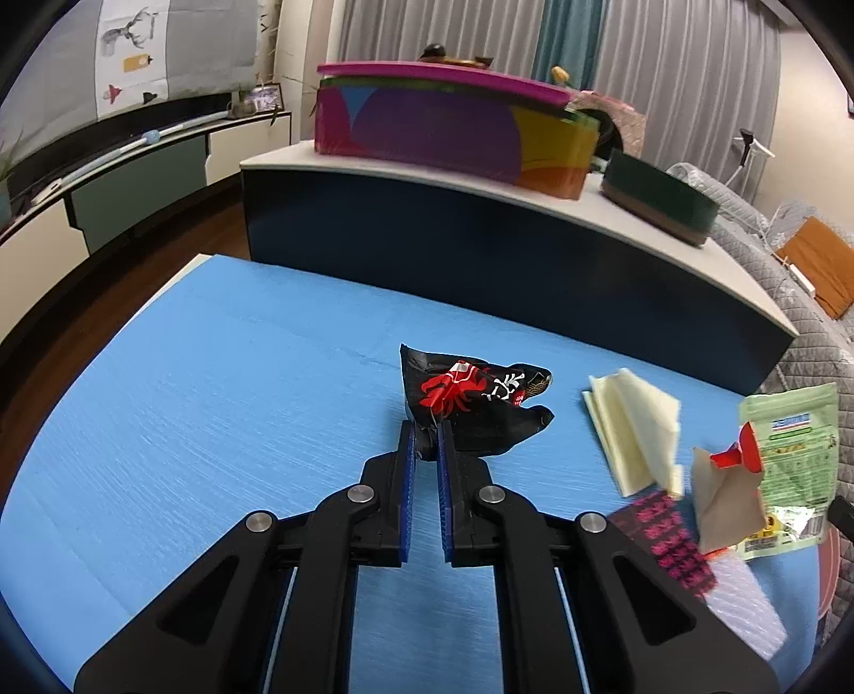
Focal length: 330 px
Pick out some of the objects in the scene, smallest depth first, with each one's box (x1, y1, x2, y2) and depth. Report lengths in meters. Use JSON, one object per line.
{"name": "black pink patterned fabric", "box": [608, 490, 716, 598], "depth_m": 0.121}
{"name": "folded cream cloth", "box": [583, 368, 684, 498], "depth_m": 0.164}
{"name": "colorful storage box", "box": [315, 62, 598, 199], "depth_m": 0.196}
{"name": "dark green tray", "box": [602, 151, 719, 246], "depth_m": 0.230}
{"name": "picture frame", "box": [241, 83, 284, 114], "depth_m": 1.084}

